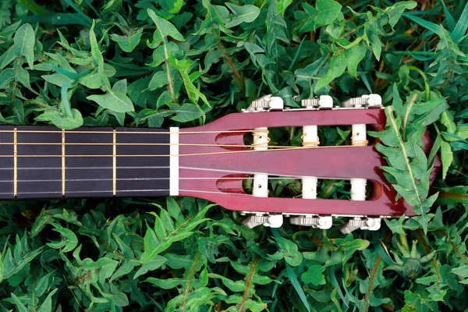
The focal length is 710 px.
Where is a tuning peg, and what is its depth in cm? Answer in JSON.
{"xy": [361, 225], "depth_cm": 50.0}
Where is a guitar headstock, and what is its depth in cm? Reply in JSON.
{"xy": [305, 162], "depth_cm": 49.3}
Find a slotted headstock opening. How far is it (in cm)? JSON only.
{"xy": [298, 184], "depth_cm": 52.8}
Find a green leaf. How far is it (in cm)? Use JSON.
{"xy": [170, 236], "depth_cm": 47.5}
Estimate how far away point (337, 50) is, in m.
0.50
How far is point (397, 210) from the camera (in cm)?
49.9
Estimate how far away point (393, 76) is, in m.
0.56
